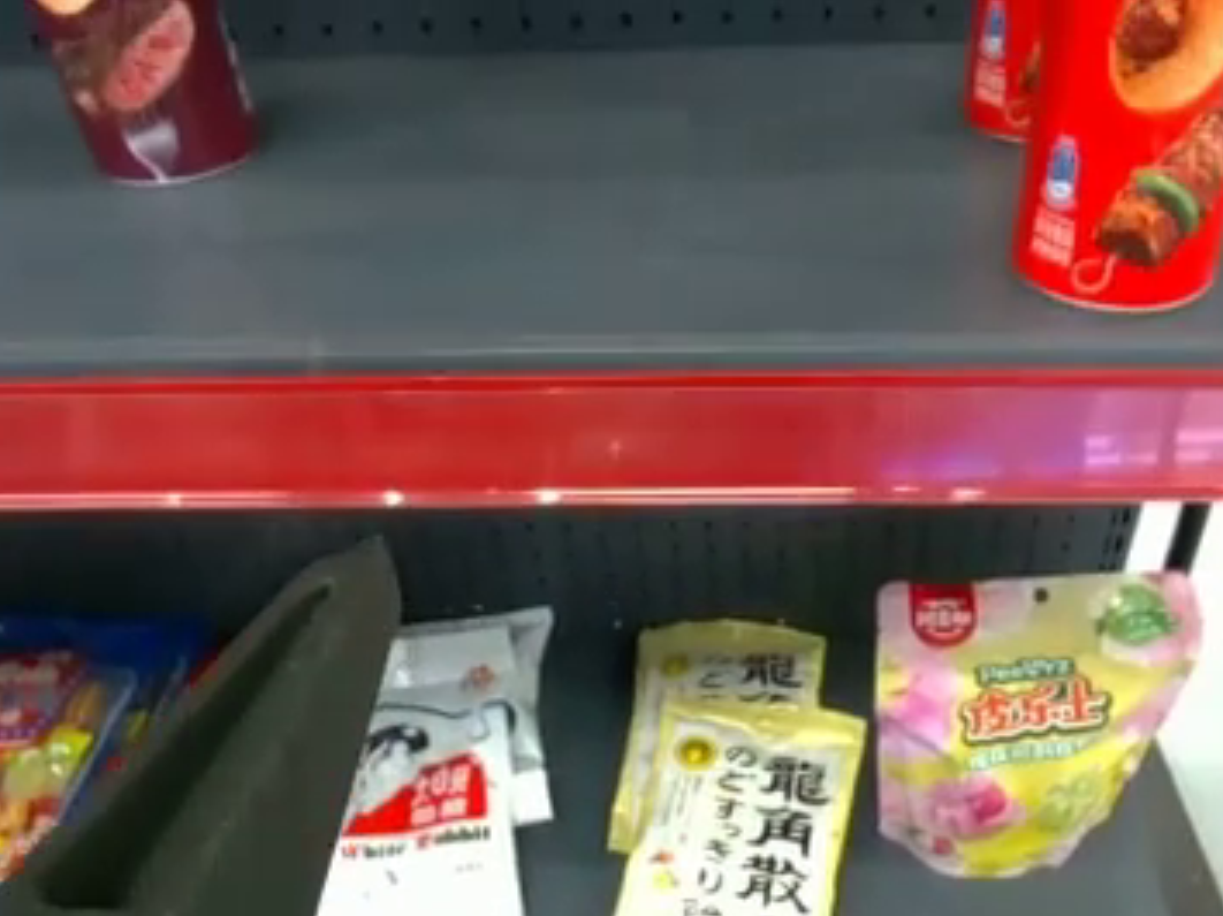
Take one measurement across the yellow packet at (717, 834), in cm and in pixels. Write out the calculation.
Physical size ≈ 11.9 cm
Opposite edges: (649, 822), (839, 856)
Size in pixels = √((839 - 649)² + (856 - 822)²) = 193 px
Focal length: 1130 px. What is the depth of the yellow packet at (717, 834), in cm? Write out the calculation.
Distance = focal length · physical size / size in pixels = 1130 · 11.9 / 193 = 69.7 cm
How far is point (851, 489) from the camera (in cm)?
35.3
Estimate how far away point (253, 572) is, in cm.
81.6
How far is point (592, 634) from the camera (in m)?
0.854
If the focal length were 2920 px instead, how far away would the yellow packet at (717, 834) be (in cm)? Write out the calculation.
Distance = focal length · physical size / size in pixels = 2920 · 11.9 / 193 = 180.0 cm
